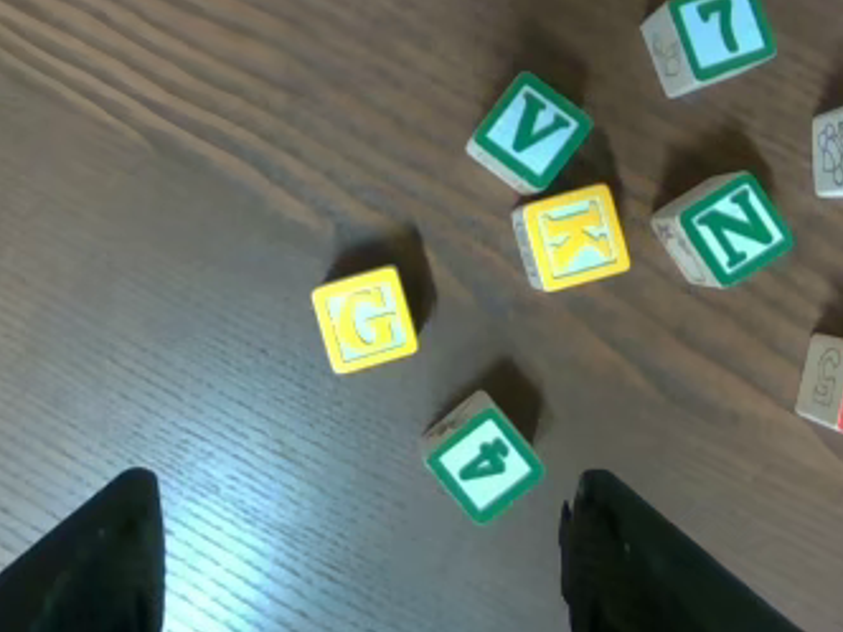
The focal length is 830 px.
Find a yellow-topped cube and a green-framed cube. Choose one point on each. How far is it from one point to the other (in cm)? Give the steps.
Yellow-topped cube: pixel (364, 316), depth ≈ 27.8 cm
Green-framed cube: pixel (534, 128), depth ≈ 27.7 cm
Gap in the image plane ≈ 8.5 cm
Depth gap = 27.8 - 27.7 = 0.1 cm
Distance = √(gap in the image plane² + depth gap²) = √(8.5² + 0.1²) = 8.5 cm
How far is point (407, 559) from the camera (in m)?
0.306
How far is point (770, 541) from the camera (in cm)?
29.9
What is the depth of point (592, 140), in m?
0.305
